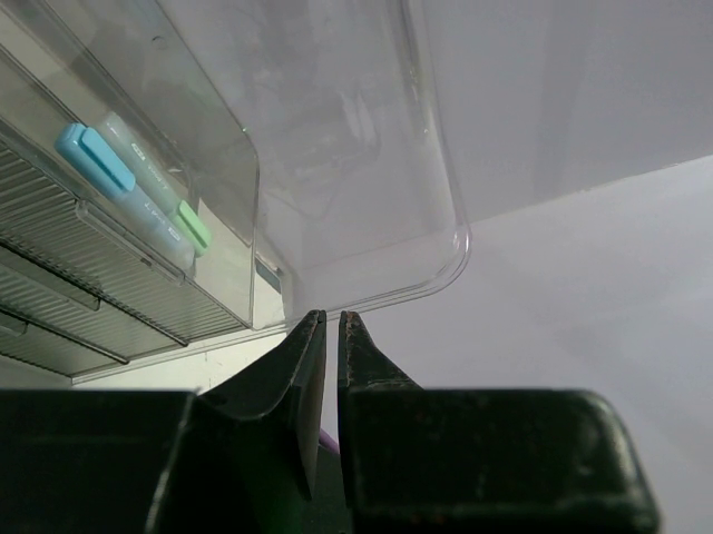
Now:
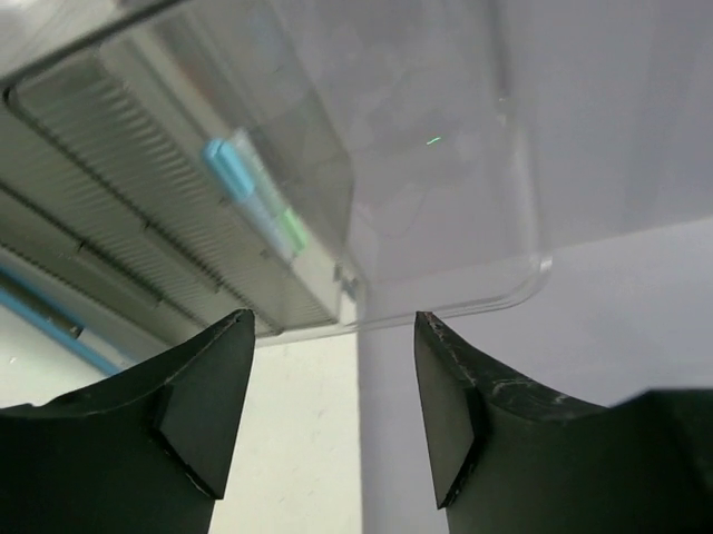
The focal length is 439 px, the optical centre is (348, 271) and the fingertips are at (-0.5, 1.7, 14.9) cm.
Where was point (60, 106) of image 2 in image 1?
out of view
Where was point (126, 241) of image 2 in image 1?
out of view
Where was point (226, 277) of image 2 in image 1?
[108, 290]
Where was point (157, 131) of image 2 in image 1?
out of view
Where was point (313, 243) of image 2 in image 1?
[220, 238]
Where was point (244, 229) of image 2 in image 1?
[124, 234]
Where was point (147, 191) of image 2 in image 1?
out of view
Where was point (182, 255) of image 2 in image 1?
[42, 271]
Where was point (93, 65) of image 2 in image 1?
out of view
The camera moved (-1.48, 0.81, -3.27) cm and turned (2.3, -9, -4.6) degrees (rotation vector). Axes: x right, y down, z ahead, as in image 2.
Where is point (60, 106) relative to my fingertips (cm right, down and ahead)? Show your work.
In image 1: out of view, so can't triangulate
Depth by eye ≈ 18.9 cm
Right of the camera ≈ -12.6 cm
Down from the camera ≈ -7.2 cm
Offset = (right, down, depth) - fingertips = (-12.6, -7.2, 18.9) - (-0.5, 1.7, 14.9) = (-12.1, -8.9, 4.0) cm
Between the fingers? no
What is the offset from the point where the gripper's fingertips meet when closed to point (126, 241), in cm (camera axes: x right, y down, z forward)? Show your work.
In image 1: out of view, so can't triangulate
Depth by eye ≈ 26.4 cm
Right of the camera = (x - centre x) × depth / focal length = (126 - 348) × 26.4 / 439 = -13.4 cm
Down from the camera = (y - centre y) × depth / focal length = (241 - 271) × 26.4 / 439 = -1.8 cm
Offset = (right, down, depth) - fingertips = (-13.4, -1.8, 26.4) - (-0.5, 1.7, 14.9) = (-12.9, -3.5, 11.5) cm
Between the fingers? no
